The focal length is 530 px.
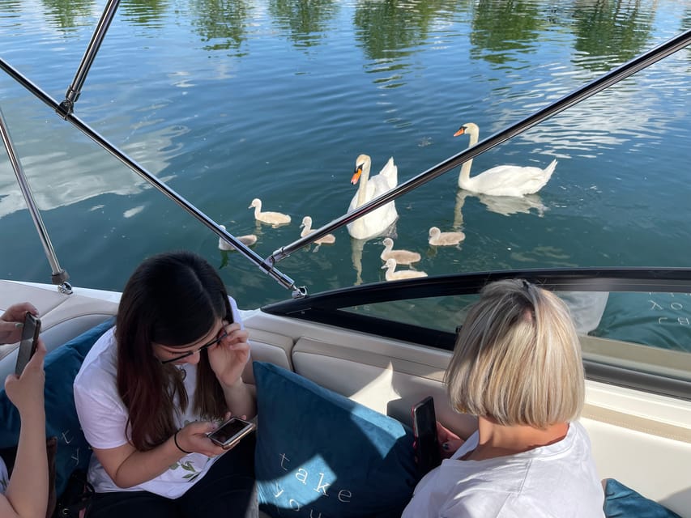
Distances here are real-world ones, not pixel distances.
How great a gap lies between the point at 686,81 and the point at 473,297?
33.2 ft

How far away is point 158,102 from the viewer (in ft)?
28.2

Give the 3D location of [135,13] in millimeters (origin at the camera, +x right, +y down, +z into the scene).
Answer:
(-5844, -6848, 14656)

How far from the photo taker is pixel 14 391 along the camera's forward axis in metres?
1.07

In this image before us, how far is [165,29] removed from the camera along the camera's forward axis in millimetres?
13000

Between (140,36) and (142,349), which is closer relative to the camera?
(142,349)

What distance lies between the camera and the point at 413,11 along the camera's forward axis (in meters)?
15.1

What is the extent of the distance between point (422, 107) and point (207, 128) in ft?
11.4

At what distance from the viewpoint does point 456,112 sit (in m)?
8.44

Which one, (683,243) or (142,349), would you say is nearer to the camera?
(142,349)

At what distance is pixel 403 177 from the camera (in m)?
6.71

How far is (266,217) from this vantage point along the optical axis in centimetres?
527

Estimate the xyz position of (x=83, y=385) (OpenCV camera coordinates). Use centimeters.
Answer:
(-60, 29, 121)

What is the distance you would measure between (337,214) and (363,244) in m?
0.79

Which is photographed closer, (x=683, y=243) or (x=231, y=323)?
(x=231, y=323)

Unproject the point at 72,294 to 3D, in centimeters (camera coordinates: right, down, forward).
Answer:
(-96, 12, 185)

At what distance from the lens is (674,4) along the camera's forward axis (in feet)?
49.8

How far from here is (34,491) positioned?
41.9 inches

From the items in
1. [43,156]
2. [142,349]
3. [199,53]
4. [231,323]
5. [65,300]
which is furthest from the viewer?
[199,53]

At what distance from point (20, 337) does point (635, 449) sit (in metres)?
1.56

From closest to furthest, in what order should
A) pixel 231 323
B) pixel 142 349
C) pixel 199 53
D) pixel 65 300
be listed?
1. pixel 142 349
2. pixel 231 323
3. pixel 65 300
4. pixel 199 53

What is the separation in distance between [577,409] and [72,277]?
16.6 feet

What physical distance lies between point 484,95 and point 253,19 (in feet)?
25.8
